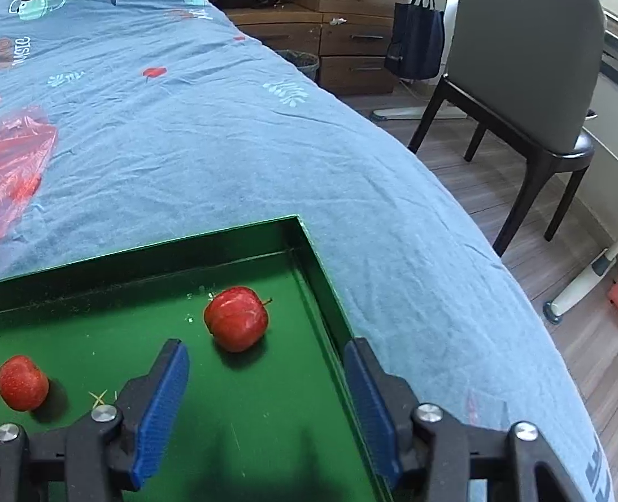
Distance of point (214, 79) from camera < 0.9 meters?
yes
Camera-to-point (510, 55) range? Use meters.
Relative to the camera, point (510, 55) sits at a depth of 0.614 meters.
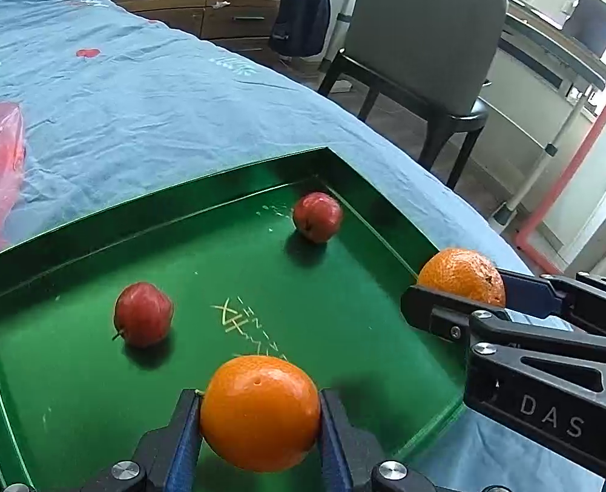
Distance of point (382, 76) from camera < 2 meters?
yes
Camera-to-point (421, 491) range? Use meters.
Relative to the camera, point (421, 491) sits at a depth of 0.062 meters.
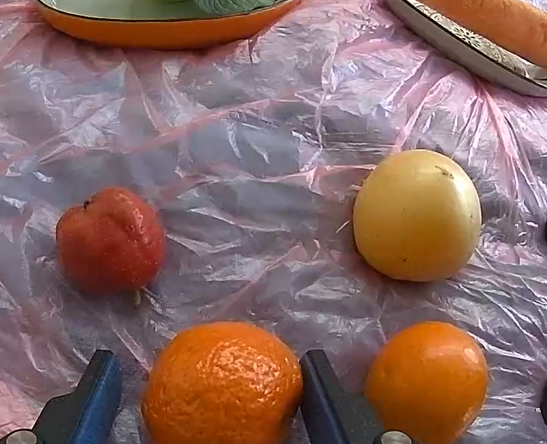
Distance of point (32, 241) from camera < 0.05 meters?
no
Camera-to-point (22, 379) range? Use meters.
Relative to the camera, point (22, 379) sits at a depth of 0.098 meters.
